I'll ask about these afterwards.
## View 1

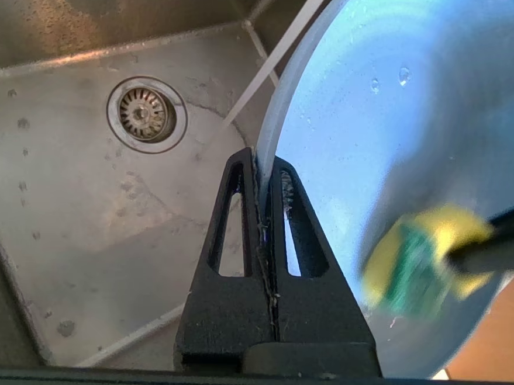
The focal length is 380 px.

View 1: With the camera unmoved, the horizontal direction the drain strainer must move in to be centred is right.
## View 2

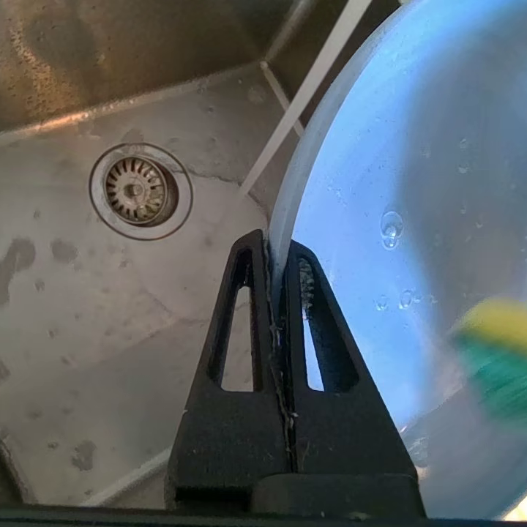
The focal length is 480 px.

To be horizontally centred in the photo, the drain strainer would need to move right.
